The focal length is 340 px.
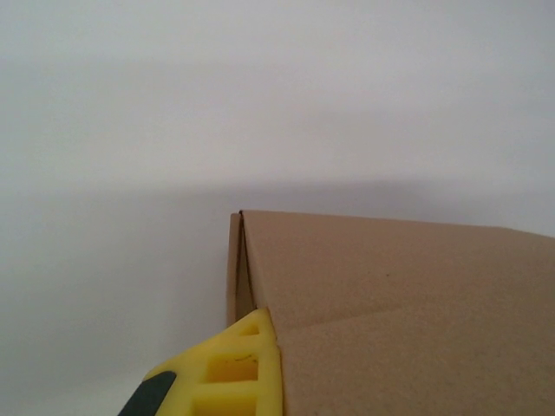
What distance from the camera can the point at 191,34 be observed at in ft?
0.892

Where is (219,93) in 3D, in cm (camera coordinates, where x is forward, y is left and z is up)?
(25.2, 4.1, 8.5)

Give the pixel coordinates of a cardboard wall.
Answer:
(399, 295)

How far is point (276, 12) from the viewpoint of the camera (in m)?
0.313

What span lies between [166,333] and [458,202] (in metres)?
0.232

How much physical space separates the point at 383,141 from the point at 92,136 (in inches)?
8.35

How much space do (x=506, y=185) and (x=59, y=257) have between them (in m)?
0.336

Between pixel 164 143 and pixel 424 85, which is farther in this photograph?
pixel 424 85

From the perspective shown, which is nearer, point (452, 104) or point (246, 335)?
point (246, 335)

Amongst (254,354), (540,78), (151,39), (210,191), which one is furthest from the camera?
(540,78)

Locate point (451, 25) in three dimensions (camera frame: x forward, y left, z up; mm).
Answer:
(387, -203, 210)

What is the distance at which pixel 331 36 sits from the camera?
1.045ft

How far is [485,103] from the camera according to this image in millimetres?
337

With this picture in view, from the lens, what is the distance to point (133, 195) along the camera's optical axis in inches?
7.88

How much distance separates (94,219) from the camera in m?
0.188

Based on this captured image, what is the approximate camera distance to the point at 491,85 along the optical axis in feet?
1.160

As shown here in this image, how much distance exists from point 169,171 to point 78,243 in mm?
66

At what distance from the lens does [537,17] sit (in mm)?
454
